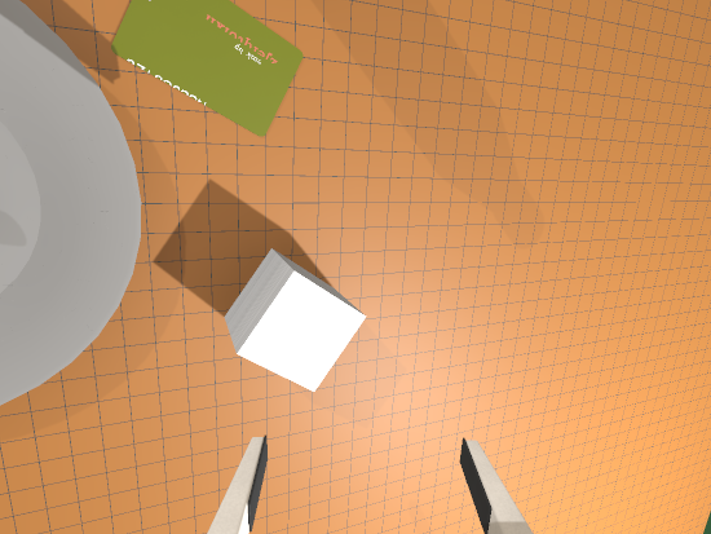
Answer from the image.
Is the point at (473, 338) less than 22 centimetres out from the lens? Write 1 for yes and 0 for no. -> 0
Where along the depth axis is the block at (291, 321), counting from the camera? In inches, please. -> 9.1 inches
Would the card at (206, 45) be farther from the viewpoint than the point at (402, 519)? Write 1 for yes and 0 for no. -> 0
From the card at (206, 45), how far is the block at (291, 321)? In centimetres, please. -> 15.3 centimetres
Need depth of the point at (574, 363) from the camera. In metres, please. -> 0.420 metres
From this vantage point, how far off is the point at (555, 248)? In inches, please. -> 14.5 inches
